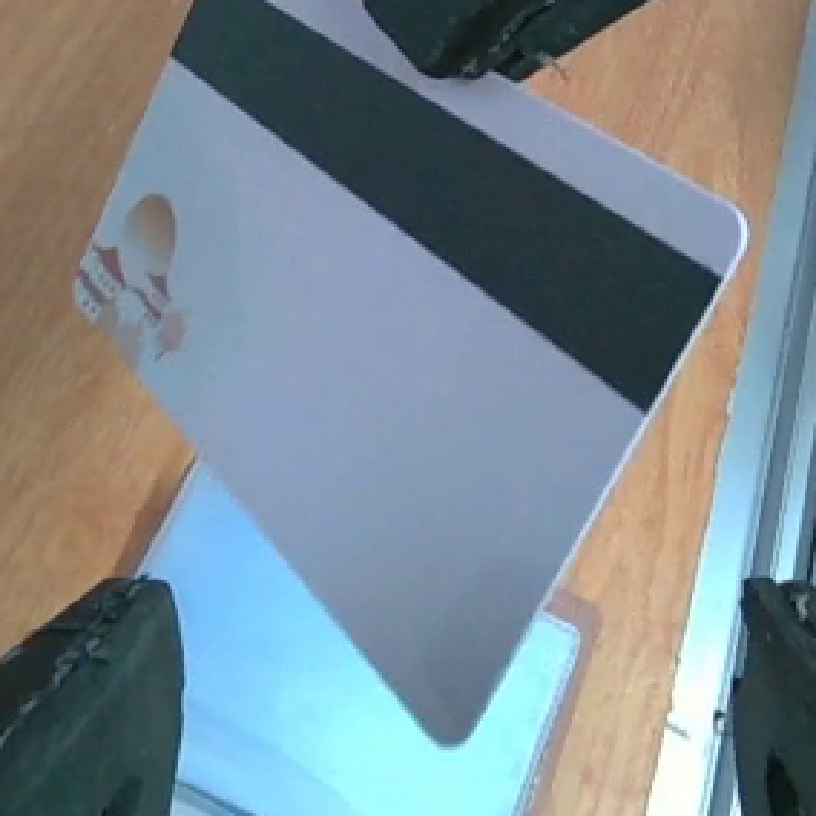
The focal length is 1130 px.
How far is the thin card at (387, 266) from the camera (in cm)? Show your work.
Physical span: about 5.2 cm
Endpoints: (251, 513), (492, 78)
Span in the image = sqrt((492 - 251)^2 + (513 - 78)^2) = 497 px
Distance = focal length * physical span / span in the image = 1130 * 5.2 / 497 = 11.8 cm
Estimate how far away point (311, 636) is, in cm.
23.9
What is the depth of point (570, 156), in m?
0.10
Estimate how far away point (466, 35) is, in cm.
10.3
